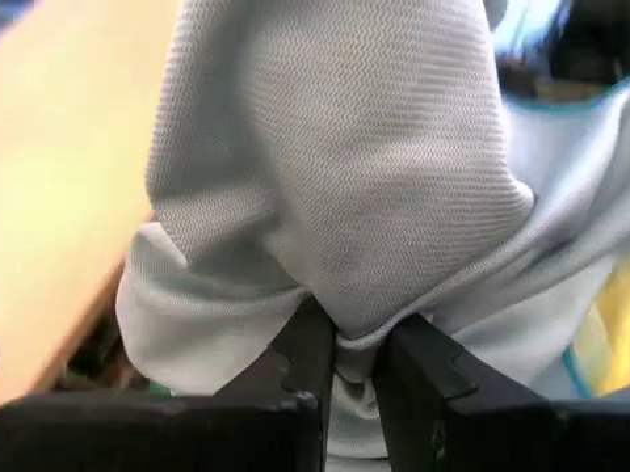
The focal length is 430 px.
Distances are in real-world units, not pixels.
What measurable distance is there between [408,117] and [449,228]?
0.021 meters

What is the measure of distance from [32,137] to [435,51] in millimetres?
856

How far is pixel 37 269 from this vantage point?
57.2cm

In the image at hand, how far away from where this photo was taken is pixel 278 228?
0.086m

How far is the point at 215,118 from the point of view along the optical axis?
0.086 meters

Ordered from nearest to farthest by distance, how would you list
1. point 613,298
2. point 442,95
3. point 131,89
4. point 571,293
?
point 442,95, point 571,293, point 613,298, point 131,89

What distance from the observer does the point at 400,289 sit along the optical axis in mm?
80

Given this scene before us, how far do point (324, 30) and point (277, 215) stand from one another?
3.6 cm

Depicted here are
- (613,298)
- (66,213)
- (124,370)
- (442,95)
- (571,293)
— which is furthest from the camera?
(66,213)

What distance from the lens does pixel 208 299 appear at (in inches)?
3.63

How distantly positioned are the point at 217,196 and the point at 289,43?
0.034m

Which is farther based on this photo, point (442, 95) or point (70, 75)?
point (70, 75)

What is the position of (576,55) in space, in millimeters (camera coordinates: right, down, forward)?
(206, -142, 340)

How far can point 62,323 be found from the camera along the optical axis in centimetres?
51.8

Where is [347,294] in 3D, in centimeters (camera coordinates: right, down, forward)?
(0.6, 1.1, 8.2)

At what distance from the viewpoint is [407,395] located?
70mm

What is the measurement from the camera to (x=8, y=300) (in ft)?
1.810

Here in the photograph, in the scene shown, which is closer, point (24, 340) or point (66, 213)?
point (24, 340)

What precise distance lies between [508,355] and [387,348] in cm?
4.1

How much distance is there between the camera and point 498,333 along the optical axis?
0.104 m

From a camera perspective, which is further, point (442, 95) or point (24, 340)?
point (24, 340)

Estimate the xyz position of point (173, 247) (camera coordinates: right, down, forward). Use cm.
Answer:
(-3.1, 0.2, 9.2)

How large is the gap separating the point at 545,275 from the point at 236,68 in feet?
0.266
